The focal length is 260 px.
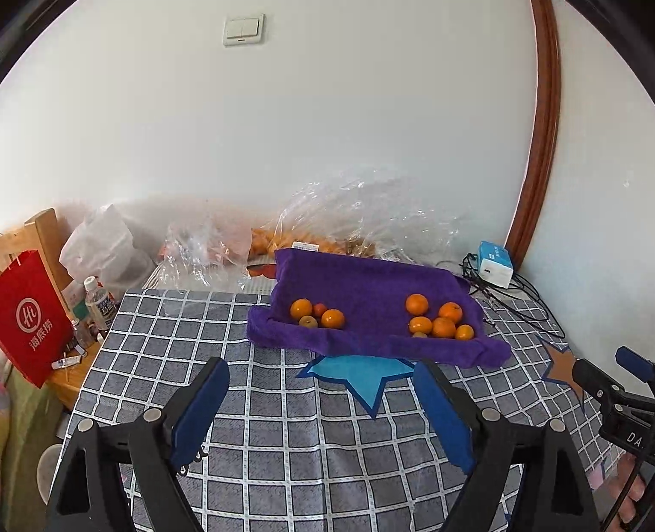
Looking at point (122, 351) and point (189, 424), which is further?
point (122, 351)

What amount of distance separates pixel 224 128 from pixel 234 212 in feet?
0.680

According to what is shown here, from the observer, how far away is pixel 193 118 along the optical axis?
48.0 cm

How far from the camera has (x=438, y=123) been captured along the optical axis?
527 mm

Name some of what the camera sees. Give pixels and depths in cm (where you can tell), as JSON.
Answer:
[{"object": "red paper bag", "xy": [25, 317]}, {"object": "small brownish fruit", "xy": [308, 321], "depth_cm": 36.0}, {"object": "purple towel", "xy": [368, 287], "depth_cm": 48.7}]

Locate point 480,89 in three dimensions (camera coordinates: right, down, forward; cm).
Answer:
(39.2, -46.5, 47.6)

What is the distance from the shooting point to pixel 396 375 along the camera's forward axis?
1.064 ft

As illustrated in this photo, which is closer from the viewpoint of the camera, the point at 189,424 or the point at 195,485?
the point at 189,424

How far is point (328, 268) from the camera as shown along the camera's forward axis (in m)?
0.505

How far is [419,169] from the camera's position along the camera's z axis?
0.583m

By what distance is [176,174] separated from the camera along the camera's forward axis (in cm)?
53.7

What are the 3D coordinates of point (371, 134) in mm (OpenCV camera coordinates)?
(101, -301, 540)

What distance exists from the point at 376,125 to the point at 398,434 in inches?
23.03

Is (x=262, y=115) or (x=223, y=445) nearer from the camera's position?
(x=223, y=445)

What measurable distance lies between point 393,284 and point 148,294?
0.458m

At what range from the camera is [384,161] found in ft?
1.874

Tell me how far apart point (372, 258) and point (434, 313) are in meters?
0.162

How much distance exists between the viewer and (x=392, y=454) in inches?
8.83
